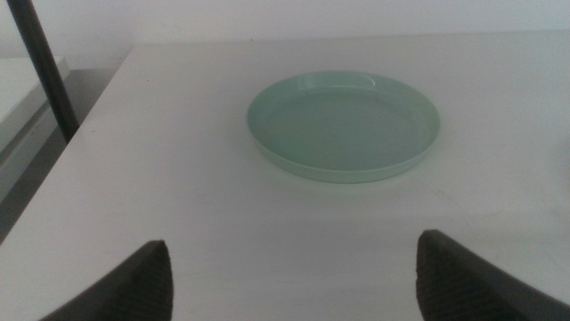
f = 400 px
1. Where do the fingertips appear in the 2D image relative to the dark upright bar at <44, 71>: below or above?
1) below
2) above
1
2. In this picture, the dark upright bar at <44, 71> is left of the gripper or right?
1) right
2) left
2
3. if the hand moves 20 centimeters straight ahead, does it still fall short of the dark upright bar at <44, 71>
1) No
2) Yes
2
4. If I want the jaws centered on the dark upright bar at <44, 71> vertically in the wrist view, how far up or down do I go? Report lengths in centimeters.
up by 1.4 centimeters
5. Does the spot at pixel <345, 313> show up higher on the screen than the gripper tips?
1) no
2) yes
1
